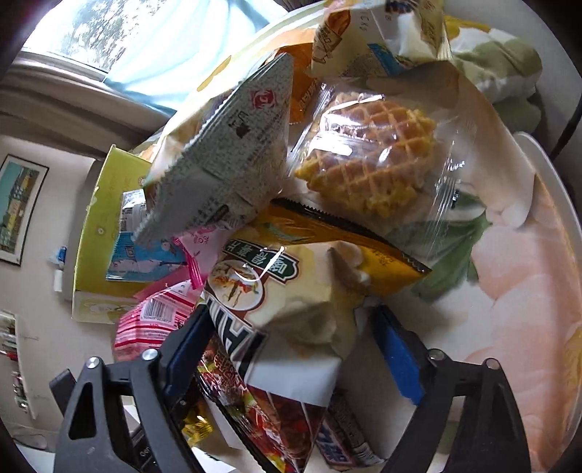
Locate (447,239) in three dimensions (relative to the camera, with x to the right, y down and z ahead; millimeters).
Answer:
(90, -5, 107)

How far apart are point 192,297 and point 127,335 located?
0.082m

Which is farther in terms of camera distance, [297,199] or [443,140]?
[297,199]

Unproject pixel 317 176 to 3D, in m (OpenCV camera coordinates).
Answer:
(0.017, -0.047, 0.138)

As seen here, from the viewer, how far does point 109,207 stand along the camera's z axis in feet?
0.759

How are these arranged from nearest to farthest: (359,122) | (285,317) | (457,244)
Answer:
(285,317), (457,244), (359,122)

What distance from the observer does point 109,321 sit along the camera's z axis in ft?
1.162

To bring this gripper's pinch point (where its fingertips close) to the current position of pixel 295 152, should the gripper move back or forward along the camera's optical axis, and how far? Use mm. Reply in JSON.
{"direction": "forward", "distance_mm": 54}

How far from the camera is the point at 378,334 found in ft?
0.341

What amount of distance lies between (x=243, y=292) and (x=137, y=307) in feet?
0.551

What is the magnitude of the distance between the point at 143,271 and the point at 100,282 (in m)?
0.063

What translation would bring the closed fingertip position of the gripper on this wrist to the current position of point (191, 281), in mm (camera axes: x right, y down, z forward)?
(-95, -6, 65)

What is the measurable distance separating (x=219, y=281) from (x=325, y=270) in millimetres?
53

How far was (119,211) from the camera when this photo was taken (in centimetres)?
24.5

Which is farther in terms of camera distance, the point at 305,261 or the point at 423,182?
the point at 423,182

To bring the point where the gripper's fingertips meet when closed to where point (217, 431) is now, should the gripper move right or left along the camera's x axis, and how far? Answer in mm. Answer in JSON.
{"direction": "left", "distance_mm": 82}

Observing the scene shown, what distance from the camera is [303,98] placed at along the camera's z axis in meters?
0.175

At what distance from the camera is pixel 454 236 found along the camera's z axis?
104mm

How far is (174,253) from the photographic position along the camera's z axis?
8.90 inches

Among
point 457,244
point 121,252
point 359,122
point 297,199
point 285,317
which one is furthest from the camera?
point 121,252

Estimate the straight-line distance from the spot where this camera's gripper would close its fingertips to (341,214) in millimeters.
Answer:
71

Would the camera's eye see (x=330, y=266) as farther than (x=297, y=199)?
No

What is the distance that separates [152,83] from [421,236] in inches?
68.11

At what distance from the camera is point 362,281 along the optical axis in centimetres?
8.8

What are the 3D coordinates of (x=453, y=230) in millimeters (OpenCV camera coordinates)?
(95, -11, 105)

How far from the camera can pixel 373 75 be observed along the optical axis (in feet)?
0.459

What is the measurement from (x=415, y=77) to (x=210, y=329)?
23.9 cm
